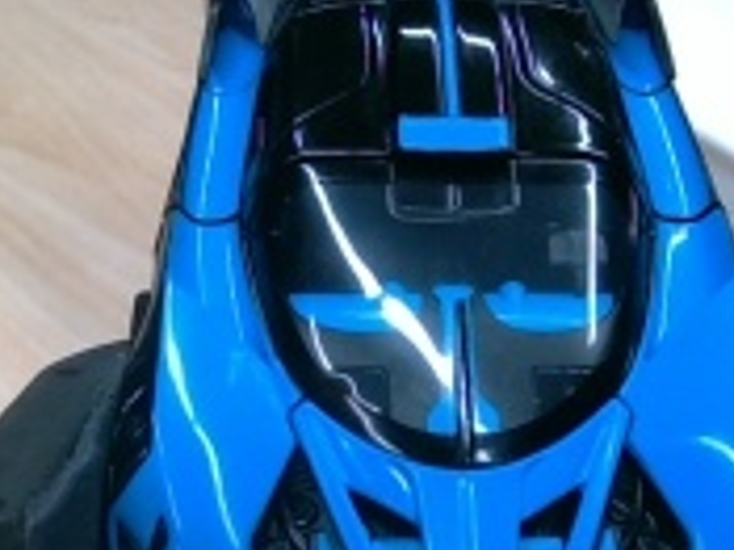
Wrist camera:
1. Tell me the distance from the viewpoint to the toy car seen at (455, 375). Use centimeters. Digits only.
7.2
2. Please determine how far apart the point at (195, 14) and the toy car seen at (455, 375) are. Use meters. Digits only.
0.502
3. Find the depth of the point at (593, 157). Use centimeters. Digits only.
8.0
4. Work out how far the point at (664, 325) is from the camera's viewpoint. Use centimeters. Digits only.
7.5
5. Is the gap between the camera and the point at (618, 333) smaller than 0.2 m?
Yes.
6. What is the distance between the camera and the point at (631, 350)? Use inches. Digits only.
2.9
